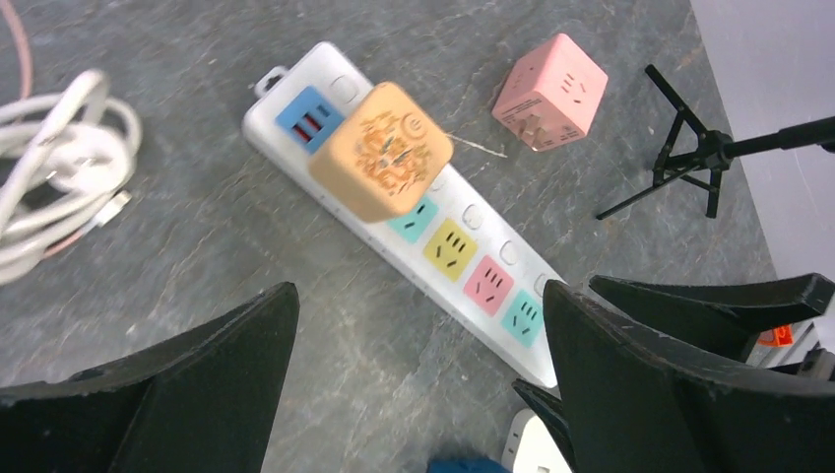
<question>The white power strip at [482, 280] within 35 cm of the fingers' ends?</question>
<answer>Yes</answer>
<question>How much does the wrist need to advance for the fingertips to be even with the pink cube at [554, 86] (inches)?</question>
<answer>Looks like 8 in.</answer>
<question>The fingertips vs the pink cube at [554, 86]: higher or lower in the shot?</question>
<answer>The fingertips are lower in the shot.</answer>
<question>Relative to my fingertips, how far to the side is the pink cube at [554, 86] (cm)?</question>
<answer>I'd say 10 cm right.</answer>
